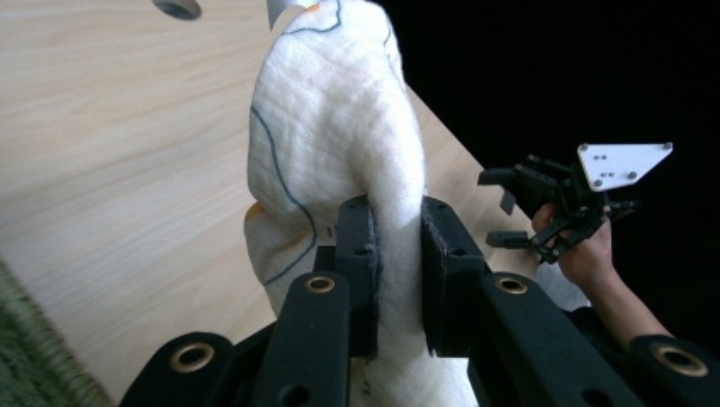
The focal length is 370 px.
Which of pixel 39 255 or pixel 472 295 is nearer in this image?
pixel 472 295

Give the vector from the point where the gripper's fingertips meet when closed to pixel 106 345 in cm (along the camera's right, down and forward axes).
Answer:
(-16.1, 7.7, 10.4)

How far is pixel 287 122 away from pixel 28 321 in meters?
0.208

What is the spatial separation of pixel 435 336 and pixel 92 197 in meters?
0.265

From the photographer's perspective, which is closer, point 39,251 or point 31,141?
point 39,251

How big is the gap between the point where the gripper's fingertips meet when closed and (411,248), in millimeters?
22

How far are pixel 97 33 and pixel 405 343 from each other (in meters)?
0.374

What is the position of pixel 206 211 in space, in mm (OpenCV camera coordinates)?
(-122, 6, 291)

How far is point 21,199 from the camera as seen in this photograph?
230mm

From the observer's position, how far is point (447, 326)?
7.9 centimetres

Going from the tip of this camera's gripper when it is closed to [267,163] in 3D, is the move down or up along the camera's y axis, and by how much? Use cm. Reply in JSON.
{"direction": "up", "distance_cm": 2.1}

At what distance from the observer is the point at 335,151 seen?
0.111 m

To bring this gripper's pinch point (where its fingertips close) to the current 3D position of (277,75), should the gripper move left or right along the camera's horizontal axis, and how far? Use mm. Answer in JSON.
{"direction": "left", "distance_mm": 35}

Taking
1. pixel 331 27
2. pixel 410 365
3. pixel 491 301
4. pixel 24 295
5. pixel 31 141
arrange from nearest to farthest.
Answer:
pixel 491 301
pixel 410 365
pixel 331 27
pixel 24 295
pixel 31 141

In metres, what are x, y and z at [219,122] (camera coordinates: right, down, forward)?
(-0.129, -0.075, 0.338)

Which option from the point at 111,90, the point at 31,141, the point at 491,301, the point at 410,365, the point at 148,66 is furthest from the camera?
the point at 148,66

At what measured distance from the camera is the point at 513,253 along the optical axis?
0.476 meters

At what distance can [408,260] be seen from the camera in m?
0.092

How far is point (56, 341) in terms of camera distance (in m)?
0.207

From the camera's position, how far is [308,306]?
0.209ft

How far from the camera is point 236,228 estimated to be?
29.8 cm

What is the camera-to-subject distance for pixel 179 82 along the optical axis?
336mm

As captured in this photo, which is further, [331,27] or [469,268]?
[331,27]

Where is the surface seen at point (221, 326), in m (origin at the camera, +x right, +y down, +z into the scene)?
(-0.097, 0.086, 0.256)

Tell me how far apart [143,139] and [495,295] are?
30.6 centimetres

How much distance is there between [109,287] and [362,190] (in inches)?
8.24
